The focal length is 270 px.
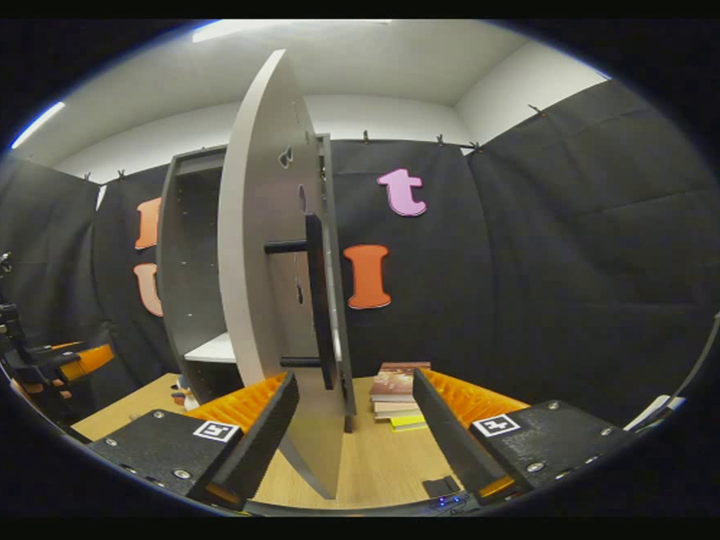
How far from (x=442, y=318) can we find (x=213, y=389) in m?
0.923

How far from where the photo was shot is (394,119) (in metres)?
1.939

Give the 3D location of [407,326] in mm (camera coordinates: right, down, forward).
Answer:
(196, 264, 1031)

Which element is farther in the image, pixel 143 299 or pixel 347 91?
pixel 347 91

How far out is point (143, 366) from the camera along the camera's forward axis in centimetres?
86.1

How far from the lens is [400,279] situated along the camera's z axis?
1.054 meters

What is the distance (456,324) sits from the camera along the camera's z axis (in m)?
1.041

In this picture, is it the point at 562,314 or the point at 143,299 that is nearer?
the point at 562,314

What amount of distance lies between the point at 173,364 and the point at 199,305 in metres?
0.617

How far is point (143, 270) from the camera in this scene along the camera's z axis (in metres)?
0.885

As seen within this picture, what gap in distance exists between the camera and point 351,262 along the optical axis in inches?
41.06

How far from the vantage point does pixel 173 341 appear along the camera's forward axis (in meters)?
0.485

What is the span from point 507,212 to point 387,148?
671mm

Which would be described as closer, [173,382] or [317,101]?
[173,382]

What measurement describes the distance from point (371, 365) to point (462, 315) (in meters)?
0.458

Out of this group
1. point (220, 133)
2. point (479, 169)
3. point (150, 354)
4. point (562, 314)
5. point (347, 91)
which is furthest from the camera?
point (347, 91)

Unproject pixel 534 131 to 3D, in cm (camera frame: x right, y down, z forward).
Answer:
(76.6, -68.2, 77.6)

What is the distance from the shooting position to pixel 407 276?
1.057 m

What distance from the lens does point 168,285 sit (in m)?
0.488

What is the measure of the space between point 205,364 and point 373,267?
74.5cm

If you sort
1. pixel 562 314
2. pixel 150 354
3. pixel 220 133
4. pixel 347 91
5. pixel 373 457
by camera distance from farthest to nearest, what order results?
1. pixel 347 91
2. pixel 220 133
3. pixel 150 354
4. pixel 562 314
5. pixel 373 457

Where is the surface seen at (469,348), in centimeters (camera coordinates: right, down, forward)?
(49.1, 39.1, 102.8)

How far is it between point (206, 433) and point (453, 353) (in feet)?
3.689
